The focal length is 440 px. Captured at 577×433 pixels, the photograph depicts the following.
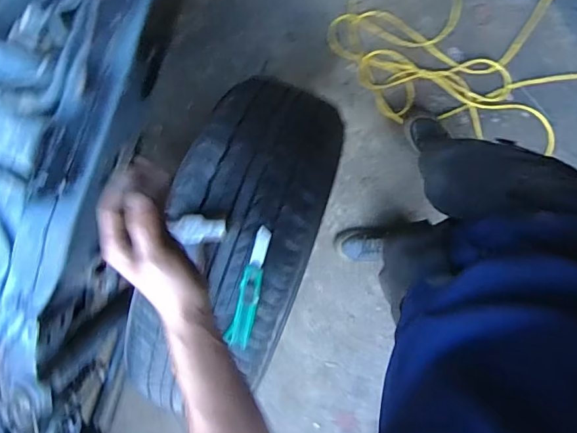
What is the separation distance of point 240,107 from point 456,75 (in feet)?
2.74

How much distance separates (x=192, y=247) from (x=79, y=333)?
318 millimetres

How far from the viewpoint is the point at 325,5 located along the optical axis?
4.367 feet

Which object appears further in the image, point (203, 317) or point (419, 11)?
point (419, 11)

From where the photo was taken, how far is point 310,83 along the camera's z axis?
4.622ft

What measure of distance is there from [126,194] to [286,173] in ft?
1.19

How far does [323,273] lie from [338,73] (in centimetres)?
65.1

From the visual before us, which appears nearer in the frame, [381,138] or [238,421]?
[238,421]

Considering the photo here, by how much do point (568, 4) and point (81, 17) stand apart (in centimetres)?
135.3

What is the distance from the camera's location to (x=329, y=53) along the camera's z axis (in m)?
1.38

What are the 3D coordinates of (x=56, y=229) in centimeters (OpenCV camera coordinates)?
(-33.5, 1.9, 63.8)

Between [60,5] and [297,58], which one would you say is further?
[297,58]

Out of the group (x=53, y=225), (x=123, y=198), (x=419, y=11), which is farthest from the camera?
(x=419, y=11)

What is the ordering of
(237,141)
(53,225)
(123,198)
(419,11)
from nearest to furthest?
(123,198), (53,225), (237,141), (419,11)

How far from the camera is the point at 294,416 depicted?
5.365 feet

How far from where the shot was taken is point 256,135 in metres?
0.76

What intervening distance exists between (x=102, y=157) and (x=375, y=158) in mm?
957

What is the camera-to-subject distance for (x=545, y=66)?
4.442 feet

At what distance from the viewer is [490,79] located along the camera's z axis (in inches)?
52.83

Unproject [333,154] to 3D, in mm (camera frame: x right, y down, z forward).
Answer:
(87, -120, 858)

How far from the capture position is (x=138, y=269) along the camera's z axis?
15.74 inches

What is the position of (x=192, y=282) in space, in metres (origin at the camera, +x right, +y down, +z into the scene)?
(-0.090, 0.062, 0.417)

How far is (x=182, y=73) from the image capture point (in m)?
1.35
